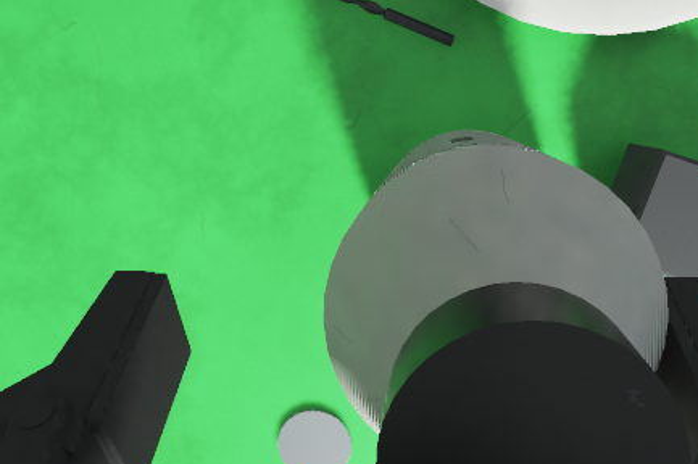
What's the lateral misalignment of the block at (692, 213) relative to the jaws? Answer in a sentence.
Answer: I'd say 7.4 cm right.
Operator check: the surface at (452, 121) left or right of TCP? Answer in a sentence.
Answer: I'd say right.
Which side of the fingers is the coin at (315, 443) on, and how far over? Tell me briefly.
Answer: Roughly 3.3 cm left.
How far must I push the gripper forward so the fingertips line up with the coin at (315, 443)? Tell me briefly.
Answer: Around 3.7 cm forward.
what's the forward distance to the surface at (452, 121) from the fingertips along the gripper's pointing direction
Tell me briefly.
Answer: 9.0 cm or so.
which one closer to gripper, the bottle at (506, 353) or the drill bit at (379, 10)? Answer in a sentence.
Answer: The bottle is the nearer one.
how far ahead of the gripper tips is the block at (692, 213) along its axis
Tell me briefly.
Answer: Approx. 4.9 cm.
